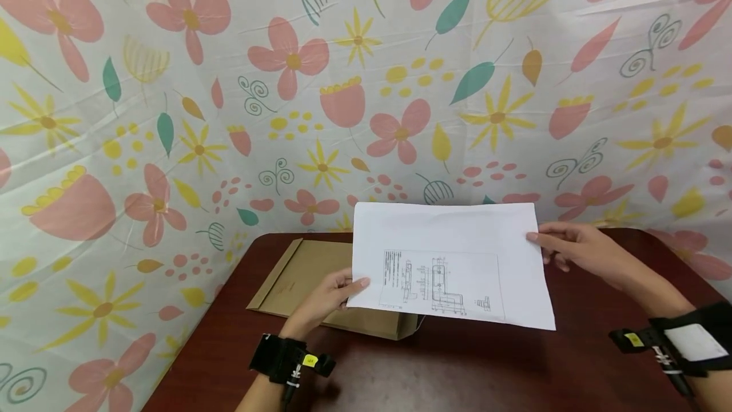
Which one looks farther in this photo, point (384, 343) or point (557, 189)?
point (557, 189)

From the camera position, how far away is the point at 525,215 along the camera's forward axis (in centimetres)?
43.5

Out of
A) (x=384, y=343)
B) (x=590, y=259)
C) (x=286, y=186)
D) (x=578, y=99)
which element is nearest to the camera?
(x=590, y=259)

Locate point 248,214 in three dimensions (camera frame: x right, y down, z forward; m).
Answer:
(-0.303, 0.025, 0.759)

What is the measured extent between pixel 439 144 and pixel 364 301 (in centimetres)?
36.8

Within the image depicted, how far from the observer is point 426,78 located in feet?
1.557

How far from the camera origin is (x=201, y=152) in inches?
23.72

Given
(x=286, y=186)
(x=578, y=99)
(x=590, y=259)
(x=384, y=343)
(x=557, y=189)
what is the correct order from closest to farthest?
1. (x=590, y=259)
2. (x=578, y=99)
3. (x=384, y=343)
4. (x=557, y=189)
5. (x=286, y=186)

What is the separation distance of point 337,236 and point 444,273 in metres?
0.418

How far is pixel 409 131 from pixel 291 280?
0.462 m

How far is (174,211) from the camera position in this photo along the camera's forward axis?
0.510 m

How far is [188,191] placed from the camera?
55.9cm

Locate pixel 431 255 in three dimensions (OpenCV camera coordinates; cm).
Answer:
(12.8, 9.4, 46.0)

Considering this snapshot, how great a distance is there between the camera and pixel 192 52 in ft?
1.625

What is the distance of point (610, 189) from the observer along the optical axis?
55.8 centimetres

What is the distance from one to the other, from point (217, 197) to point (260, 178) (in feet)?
0.372

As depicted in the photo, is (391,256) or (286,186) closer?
(391,256)

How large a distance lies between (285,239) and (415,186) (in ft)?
1.466

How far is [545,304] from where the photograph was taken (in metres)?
0.380

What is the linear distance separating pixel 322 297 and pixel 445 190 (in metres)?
0.393

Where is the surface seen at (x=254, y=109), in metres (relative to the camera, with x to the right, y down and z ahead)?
(-0.209, -0.218, 0.555)

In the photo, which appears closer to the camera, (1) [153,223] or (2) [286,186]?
(1) [153,223]

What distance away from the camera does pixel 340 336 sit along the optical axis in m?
0.518
